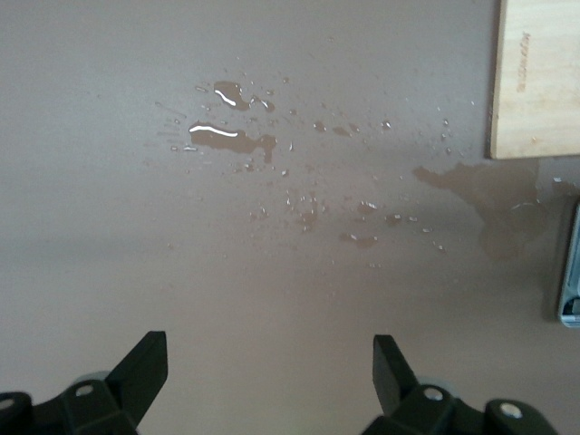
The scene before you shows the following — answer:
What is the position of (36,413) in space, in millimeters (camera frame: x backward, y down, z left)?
(-101, 56, 74)

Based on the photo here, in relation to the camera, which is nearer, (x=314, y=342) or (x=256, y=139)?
(x=256, y=139)

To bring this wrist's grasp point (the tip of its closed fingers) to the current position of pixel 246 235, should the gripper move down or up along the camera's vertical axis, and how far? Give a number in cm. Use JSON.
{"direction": "up", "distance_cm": 4.2}

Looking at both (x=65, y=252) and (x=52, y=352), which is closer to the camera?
(x=65, y=252)

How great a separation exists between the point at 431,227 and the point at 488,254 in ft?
0.32

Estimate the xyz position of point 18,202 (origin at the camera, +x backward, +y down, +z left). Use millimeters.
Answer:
(-491, -27, 387)

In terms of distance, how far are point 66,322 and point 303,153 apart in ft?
1.46

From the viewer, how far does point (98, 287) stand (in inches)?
20.66

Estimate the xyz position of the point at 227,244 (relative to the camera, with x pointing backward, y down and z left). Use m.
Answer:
(-0.510, 0.033, 0.096)

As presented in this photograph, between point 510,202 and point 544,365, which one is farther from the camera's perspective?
point 544,365

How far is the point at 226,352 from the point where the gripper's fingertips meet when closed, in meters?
0.43

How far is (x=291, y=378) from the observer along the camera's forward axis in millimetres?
567

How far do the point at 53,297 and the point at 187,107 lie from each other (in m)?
0.35

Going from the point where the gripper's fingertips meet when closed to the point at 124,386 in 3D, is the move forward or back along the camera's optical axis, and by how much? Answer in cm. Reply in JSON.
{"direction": "back", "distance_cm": 4.9}

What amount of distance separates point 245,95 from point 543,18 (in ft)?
1.25

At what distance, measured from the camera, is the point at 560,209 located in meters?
0.50

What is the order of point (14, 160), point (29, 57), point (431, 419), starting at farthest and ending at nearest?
point (14, 160) → point (29, 57) → point (431, 419)

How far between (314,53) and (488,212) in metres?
0.33

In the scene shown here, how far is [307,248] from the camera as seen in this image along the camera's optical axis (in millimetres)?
513

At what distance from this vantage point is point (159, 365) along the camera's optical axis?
0.14m

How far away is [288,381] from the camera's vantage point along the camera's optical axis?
1.863ft

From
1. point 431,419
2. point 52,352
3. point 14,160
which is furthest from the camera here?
point 52,352

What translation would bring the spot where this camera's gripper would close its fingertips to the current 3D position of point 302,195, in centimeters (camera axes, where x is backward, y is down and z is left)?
(-32.9, -9.9, -2.3)

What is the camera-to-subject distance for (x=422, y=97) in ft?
1.51

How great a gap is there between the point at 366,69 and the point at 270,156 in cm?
16.8

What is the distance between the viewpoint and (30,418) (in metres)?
0.10

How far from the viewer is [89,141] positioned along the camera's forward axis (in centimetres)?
47.2
